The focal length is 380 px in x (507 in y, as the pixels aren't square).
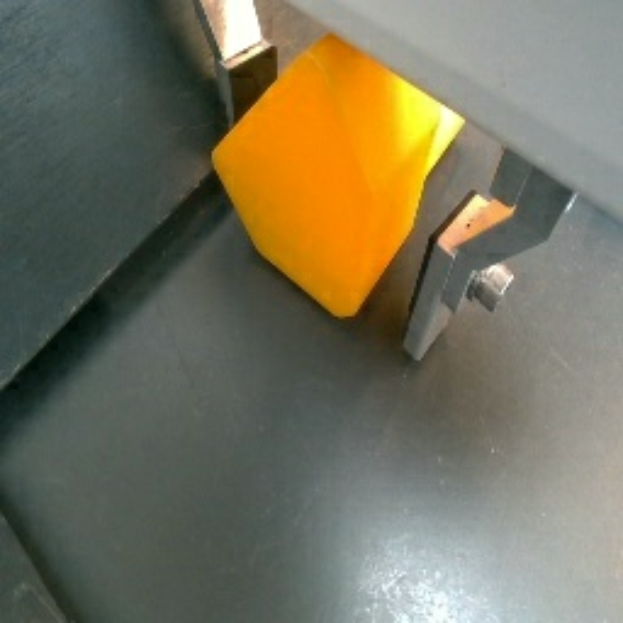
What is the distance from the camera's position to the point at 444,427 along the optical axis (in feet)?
0.402

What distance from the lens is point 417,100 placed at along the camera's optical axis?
109 mm

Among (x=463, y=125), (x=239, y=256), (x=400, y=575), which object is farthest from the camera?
(x=463, y=125)

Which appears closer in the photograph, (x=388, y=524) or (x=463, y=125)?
(x=388, y=524)

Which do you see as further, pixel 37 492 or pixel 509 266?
pixel 509 266

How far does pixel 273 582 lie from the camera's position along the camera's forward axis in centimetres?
10.4

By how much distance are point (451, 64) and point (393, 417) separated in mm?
83

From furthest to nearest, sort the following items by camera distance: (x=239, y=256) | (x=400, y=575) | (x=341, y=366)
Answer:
(x=239, y=256) → (x=341, y=366) → (x=400, y=575)

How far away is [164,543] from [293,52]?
0.537 feet

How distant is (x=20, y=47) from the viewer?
4.83 inches

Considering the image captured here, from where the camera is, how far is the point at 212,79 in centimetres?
15.8

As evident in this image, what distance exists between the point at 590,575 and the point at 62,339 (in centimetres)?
17.6

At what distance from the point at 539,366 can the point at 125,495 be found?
0.139 m

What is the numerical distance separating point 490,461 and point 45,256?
0.498 feet

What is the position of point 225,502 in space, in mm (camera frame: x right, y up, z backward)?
(-24, -42, -113)

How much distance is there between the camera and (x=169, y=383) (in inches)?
5.08

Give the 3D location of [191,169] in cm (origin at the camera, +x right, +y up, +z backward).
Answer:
(-4.5, 4.4, -15.3)

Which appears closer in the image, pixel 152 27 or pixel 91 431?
pixel 91 431

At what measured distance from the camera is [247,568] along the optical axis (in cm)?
10.6

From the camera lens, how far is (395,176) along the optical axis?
0.356ft

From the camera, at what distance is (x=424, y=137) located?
112 mm

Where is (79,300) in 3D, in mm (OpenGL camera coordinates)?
(-77, 3, -130)

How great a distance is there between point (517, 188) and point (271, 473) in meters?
0.089
